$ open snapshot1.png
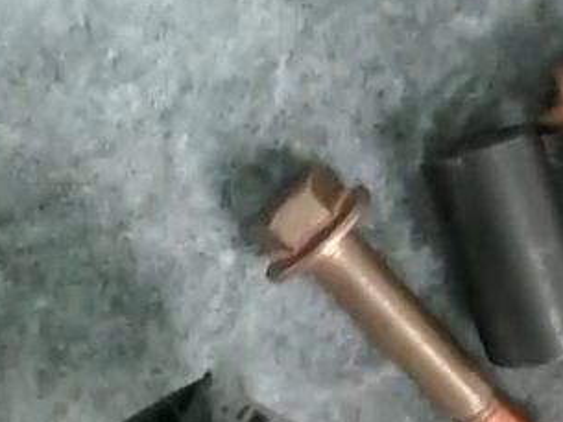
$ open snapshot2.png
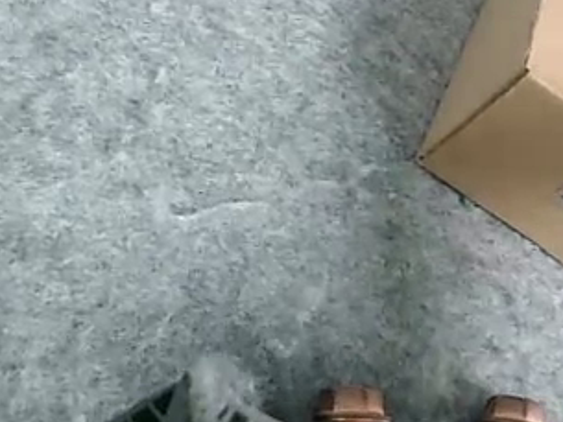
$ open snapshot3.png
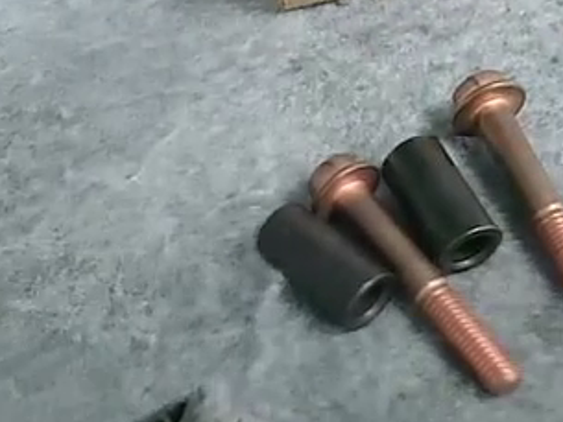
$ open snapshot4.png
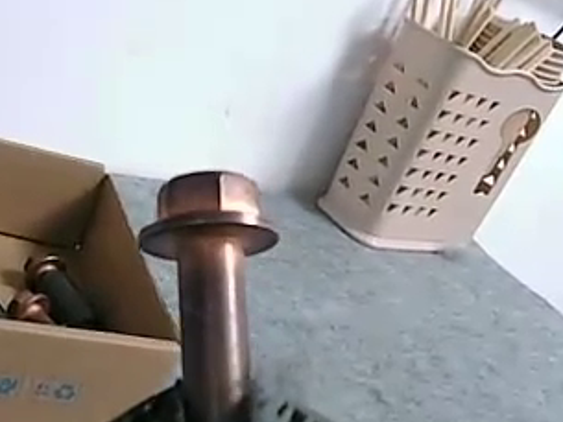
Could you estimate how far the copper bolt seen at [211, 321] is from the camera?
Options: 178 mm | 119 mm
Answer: 119 mm
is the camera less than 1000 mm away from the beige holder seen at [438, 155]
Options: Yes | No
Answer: Yes
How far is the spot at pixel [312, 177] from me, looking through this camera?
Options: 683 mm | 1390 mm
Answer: 683 mm
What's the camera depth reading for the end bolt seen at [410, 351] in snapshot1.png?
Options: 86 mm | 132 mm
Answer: 132 mm
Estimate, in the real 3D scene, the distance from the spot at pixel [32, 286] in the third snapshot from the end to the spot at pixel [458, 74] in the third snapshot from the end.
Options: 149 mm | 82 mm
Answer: 149 mm
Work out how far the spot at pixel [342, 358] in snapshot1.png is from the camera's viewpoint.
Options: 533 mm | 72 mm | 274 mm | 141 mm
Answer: 141 mm
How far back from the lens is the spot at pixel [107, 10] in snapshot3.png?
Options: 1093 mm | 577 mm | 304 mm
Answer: 304 mm
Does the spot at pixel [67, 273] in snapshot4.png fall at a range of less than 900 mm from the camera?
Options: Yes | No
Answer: Yes
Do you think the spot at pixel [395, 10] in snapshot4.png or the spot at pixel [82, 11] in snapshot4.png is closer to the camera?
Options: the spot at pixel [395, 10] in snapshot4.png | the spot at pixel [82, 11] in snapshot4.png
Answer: the spot at pixel [82, 11] in snapshot4.png
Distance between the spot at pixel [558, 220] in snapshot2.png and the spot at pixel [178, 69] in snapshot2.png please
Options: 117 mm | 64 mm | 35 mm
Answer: 117 mm
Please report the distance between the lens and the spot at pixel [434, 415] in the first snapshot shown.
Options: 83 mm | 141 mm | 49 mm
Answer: 141 mm
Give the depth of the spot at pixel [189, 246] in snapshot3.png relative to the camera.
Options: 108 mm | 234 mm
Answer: 234 mm
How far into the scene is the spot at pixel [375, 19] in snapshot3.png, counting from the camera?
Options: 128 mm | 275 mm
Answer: 275 mm
